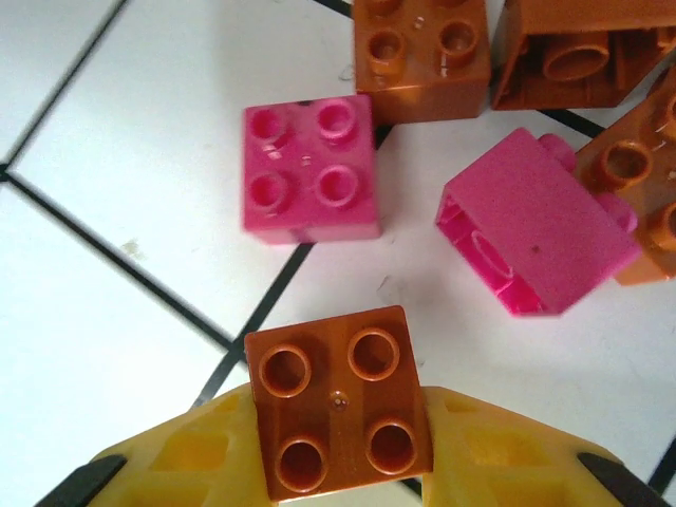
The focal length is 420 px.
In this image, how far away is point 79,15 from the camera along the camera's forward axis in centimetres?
14.0

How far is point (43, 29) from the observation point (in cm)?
14.1

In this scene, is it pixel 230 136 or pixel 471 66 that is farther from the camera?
pixel 230 136

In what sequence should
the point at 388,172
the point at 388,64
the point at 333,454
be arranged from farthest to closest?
1. the point at 388,172
2. the point at 388,64
3. the point at 333,454

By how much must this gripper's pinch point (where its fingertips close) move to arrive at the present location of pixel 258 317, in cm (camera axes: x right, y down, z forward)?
(-2.4, -1.8, 2.1)

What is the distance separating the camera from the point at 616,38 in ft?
0.33

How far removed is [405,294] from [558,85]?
0.07m

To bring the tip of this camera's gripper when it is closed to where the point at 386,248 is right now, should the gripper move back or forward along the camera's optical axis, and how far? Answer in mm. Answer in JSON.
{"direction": "forward", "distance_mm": 18}

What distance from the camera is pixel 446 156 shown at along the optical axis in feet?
0.37

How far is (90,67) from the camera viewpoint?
13.6 centimetres

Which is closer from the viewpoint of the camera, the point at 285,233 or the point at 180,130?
the point at 285,233

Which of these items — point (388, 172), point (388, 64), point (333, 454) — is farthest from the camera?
point (388, 172)

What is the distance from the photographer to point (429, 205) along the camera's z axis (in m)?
0.11

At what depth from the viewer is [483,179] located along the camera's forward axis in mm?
79

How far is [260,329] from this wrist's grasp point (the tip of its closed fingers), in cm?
3.4

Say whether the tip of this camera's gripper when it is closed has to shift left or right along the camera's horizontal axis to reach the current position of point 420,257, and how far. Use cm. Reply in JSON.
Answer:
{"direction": "right", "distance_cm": 2.0}

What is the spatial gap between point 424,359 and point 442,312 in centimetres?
1.3

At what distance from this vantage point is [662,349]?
9.7cm

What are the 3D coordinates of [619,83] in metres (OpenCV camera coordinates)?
(0.068, -0.042, 0.099)

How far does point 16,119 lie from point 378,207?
126 millimetres

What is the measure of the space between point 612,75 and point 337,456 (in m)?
0.11

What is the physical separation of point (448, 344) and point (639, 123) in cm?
6.4

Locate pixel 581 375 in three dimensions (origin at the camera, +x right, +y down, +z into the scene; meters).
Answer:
(0.058, 0.028, 0.099)

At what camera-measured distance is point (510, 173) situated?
0.258 feet

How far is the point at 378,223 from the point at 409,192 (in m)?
0.02

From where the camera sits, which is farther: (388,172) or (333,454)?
(388,172)

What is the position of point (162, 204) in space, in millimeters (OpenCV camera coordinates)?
(-52, -16, 124)
